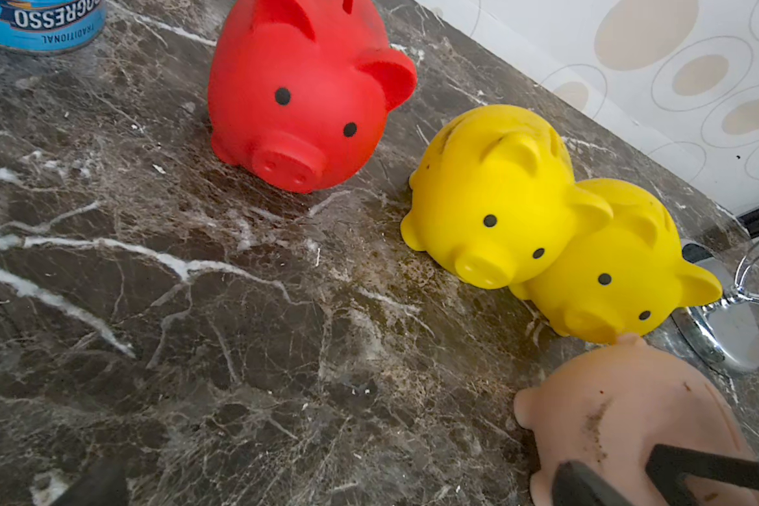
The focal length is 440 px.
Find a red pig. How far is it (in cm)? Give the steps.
Location: (309, 82)
Edge pixels: (222, 28), (381, 133)
Apparent size = √((381 − 222)² + (133 − 28)²) = 191 px
Actual size ≈ 9.3 cm
Distance from the camera = focal length × actual size ÷ apparent size = 440 × 9.3 ÷ 191 = 21.4 cm
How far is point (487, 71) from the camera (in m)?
0.49
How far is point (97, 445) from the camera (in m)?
0.18
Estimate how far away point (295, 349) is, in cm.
24.0
